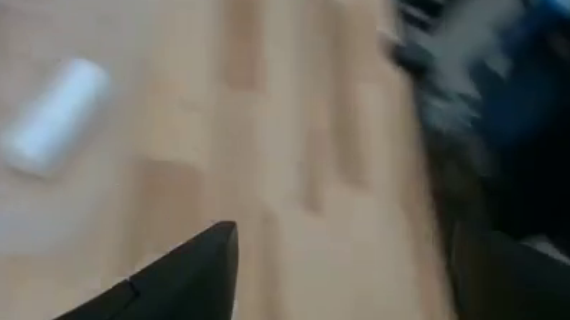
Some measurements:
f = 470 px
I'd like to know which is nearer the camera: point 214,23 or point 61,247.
point 61,247

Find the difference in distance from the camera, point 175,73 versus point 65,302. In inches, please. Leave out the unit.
3.9

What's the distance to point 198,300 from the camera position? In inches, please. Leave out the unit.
3.1

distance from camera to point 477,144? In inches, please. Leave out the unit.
14.0

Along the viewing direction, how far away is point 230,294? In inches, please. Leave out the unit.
3.8

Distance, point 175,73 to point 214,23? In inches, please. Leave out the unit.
2.7

